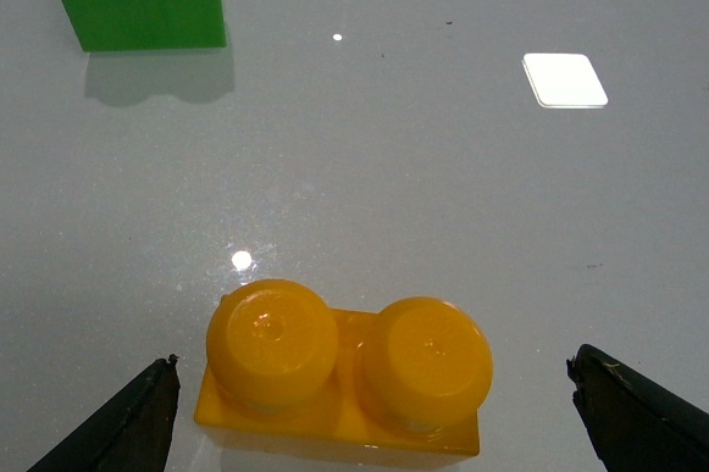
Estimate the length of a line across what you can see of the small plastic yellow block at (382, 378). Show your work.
Physical size ≈ 5.5 cm
Edges: (207, 358), (487, 391)
Size in pixels = sqrt((487 - 207)^2 + (391 - 358)^2) = 282 px
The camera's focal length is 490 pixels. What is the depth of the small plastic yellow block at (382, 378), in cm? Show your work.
Distance from the camera = focal length * physical size / size in pixels = 490 * 5.5 / 282 = 9.6 cm
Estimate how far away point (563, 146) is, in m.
0.210
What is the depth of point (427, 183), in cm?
19.5
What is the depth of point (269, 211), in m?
0.183
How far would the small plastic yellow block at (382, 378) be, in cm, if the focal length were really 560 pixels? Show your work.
Distance from the camera = focal length * physical size / size in pixels = 560 * 5.5 / 282 = 10.9 cm
